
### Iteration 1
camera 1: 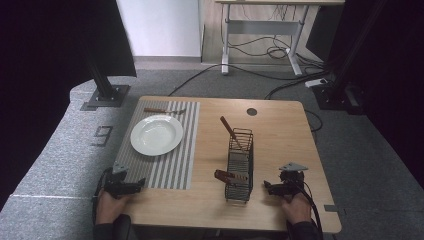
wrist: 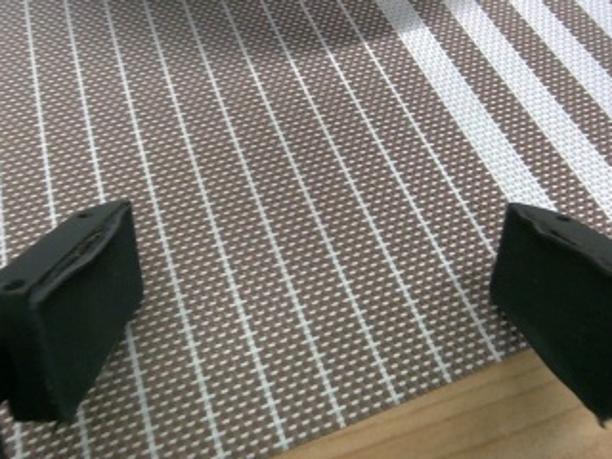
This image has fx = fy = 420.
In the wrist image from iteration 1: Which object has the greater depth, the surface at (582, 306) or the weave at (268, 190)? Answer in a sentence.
When the surface at (582, 306) and the weave at (268, 190) are compared by camera distance, the farther is the weave at (268, 190).

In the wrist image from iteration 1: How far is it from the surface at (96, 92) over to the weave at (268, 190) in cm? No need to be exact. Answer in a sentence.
From the surface at (96, 92) to the weave at (268, 190) it is 6 cm.


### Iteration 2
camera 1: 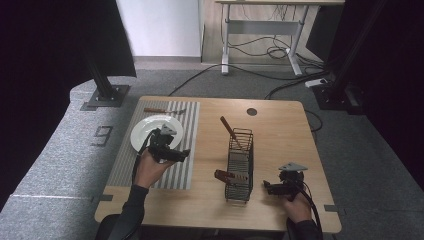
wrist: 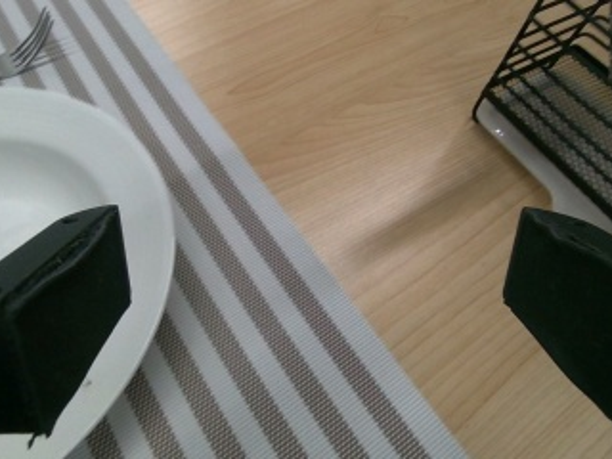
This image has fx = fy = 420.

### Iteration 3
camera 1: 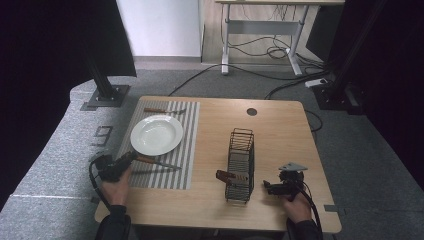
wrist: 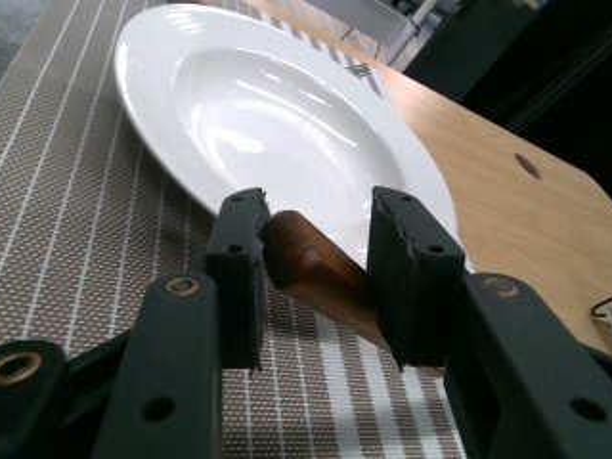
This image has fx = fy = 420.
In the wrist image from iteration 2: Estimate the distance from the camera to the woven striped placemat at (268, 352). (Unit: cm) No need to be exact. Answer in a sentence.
The image puts the woven striped placemat at (268, 352) at a depth of 20 cm.

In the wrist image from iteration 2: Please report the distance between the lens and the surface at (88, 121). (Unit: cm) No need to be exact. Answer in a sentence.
Relative to the camera, the surface at (88, 121) sits at a depth of 22 cm.

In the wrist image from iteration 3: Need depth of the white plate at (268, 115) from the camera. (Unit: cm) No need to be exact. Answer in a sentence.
As far as I can tell, the white plate at (268, 115) is 27 cm from the camera.

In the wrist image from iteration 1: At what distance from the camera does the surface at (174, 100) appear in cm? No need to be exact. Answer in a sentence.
As far as I can tell, the surface at (174, 100) is 12 cm from the camera.

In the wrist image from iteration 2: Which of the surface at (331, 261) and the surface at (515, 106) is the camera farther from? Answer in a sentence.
Between the surface at (331, 261) and the surface at (515, 106), the greater distance from the camera belongs to the surface at (515, 106).

